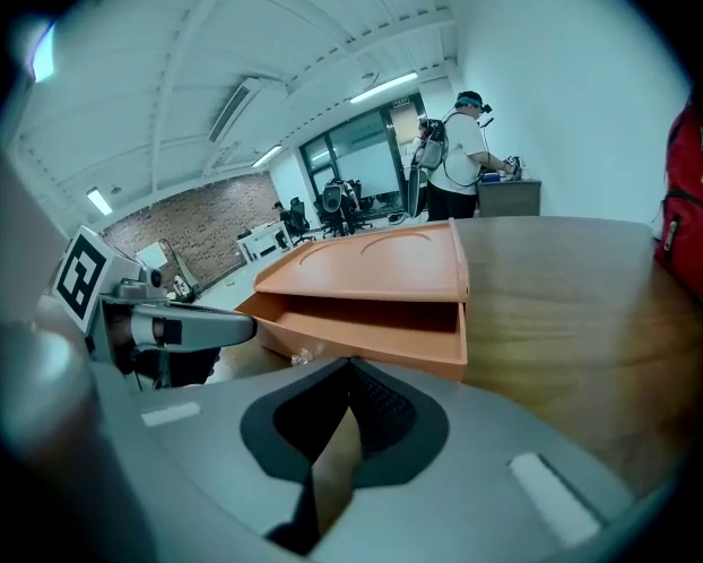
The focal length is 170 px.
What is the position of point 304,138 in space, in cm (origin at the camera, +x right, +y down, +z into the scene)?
(-121.2, -365.7, 353.0)

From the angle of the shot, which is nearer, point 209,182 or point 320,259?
point 320,259

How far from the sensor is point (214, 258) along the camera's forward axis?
3.605m

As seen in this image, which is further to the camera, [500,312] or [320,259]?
[320,259]

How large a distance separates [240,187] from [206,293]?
2979 millimetres

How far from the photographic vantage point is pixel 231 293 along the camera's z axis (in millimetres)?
2763

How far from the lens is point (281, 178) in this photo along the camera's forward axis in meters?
4.353

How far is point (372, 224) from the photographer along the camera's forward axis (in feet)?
11.123

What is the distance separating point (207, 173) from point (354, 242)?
16.449 ft

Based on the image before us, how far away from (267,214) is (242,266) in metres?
1.752

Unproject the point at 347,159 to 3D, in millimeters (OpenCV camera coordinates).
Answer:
(-100, -2932, 3605)

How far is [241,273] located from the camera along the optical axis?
3670 mm

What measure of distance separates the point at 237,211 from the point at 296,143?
2.436 m

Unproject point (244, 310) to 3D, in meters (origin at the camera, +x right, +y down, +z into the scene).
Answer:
(-0.138, 0.038, 0.200)

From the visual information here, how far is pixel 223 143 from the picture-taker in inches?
81.75

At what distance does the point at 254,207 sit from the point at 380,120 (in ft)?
13.032

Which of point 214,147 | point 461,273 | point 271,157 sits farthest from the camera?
point 271,157

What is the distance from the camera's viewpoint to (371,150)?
3.260m

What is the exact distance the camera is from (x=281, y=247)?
12.602ft

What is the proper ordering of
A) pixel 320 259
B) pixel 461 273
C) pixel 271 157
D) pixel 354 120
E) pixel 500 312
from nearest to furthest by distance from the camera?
1. pixel 461 273
2. pixel 500 312
3. pixel 320 259
4. pixel 354 120
5. pixel 271 157

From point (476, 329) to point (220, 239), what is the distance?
510.9 centimetres

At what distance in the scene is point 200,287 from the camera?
10.808ft

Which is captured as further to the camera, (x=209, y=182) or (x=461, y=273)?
(x=209, y=182)
